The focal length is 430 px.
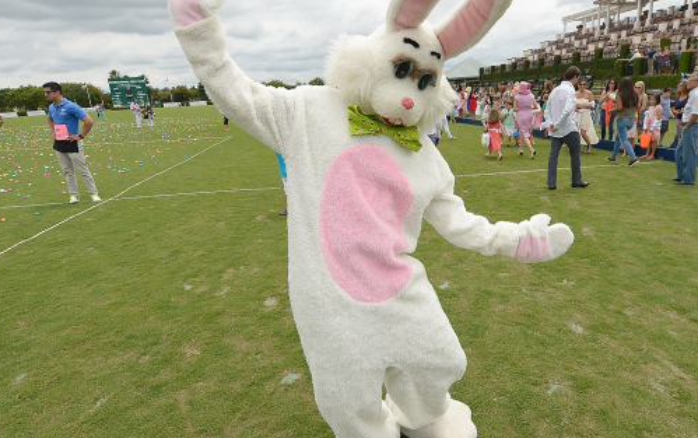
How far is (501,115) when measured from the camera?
10153 mm

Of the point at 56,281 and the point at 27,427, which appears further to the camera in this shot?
the point at 56,281

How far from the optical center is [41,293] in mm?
4345

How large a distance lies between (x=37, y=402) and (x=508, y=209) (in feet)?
17.5

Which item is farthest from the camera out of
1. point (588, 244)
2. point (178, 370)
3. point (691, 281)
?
point (588, 244)

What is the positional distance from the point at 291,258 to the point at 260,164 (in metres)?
9.56

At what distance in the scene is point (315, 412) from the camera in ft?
8.41

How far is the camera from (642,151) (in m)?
9.61

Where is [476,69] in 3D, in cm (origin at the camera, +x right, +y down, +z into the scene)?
(941, -1099, 3121)

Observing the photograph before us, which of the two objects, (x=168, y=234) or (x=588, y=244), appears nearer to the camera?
(x=588, y=244)

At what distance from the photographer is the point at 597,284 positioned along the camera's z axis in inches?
146

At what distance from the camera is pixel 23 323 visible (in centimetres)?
378

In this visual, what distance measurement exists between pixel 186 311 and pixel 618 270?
3916 mm

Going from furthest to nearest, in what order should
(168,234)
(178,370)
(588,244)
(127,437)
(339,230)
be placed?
(168,234), (588,244), (178,370), (127,437), (339,230)

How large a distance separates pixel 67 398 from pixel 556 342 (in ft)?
10.6

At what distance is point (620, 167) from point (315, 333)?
8619 mm

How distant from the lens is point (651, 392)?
8.06 feet

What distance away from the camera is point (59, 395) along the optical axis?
287 centimetres

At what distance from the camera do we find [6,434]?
2.57 m

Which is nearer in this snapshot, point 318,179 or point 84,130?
point 318,179

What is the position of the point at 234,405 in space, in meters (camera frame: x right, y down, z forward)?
(-0.67, 1.11, 2.64)

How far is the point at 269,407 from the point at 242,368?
17.8 inches

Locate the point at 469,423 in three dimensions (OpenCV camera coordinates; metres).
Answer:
(0.62, 1.04, 2.19)
